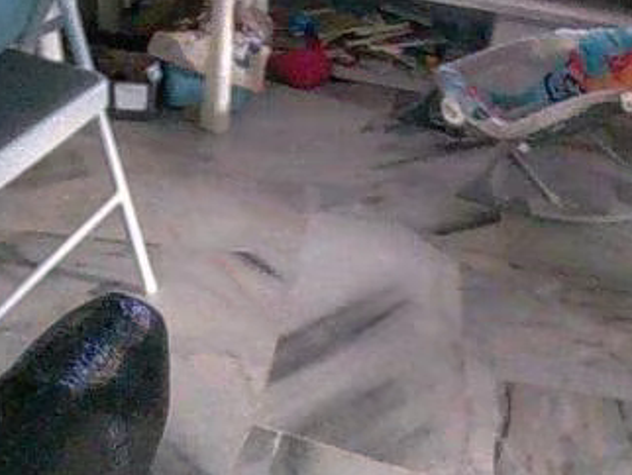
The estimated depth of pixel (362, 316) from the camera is 138 centimeters.
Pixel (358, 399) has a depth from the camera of 121 centimeters.
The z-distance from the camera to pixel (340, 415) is 117 centimeters.
